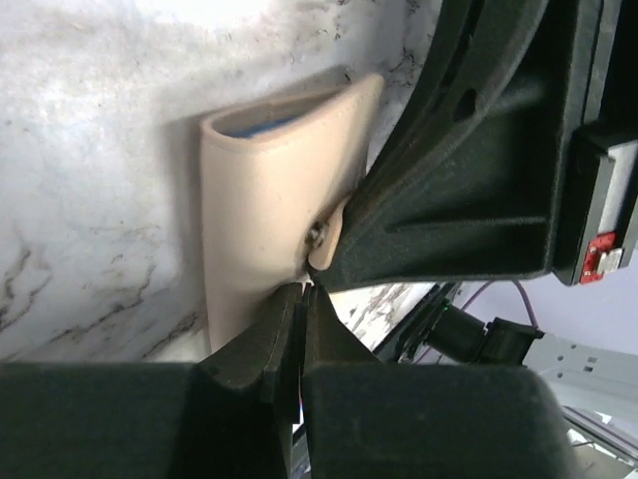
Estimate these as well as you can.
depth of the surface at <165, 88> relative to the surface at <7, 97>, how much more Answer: 2.2 cm, approximately.
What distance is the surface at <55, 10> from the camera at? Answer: 6.6 cm, roughly.
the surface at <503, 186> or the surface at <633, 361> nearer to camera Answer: The surface at <503, 186>, by the look of it.
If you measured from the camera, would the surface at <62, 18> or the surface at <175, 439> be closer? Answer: the surface at <175, 439>
